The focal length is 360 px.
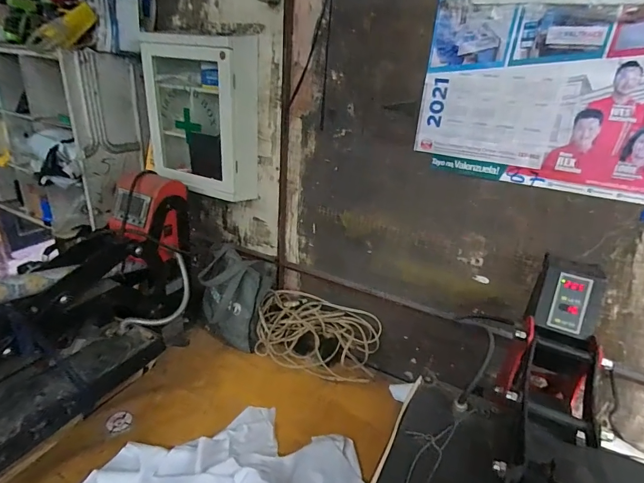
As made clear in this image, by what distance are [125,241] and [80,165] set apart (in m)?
0.27

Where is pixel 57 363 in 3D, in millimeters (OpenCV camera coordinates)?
(-586, 270, 805)

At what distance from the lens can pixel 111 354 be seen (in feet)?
2.69

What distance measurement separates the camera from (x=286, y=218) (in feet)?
3.48

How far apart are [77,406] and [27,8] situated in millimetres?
1014

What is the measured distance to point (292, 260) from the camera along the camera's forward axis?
1106mm

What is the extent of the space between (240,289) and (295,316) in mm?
175

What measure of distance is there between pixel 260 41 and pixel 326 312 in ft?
2.46

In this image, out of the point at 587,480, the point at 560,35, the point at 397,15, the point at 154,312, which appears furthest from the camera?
the point at 154,312

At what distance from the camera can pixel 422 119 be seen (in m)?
0.81

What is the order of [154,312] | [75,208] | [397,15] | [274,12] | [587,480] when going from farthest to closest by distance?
1. [75,208]
2. [154,312]
3. [274,12]
4. [397,15]
5. [587,480]

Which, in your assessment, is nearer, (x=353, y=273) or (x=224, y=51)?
(x=224, y=51)

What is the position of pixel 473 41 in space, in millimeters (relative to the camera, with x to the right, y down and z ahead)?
(300, -397, 720)

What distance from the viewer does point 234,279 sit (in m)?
1.00

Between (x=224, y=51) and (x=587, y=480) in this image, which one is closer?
(x=587, y=480)

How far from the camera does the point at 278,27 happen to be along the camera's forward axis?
0.89 metres

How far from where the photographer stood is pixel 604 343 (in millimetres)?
779

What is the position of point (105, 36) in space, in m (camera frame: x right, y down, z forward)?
(-0.592, -0.561, 0.991)

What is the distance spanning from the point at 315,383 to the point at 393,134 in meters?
0.68

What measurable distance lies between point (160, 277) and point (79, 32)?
2.357ft

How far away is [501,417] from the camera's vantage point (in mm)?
567

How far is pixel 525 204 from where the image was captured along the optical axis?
77.2 centimetres

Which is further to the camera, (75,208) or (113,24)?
(75,208)
